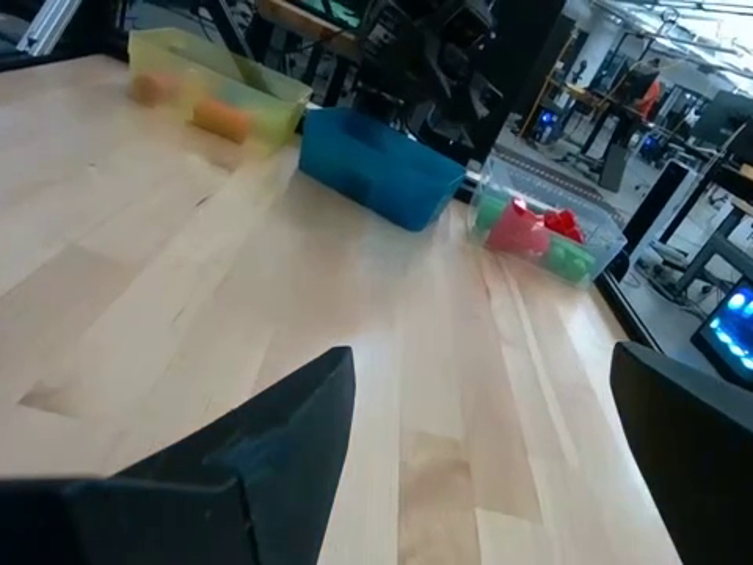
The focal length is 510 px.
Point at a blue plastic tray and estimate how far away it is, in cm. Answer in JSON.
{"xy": [361, 157], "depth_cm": 57.0}
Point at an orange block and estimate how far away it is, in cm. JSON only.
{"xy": [225, 120], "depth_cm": 57.9}
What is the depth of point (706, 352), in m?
3.175
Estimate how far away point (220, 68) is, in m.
0.659
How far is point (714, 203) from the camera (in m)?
4.143
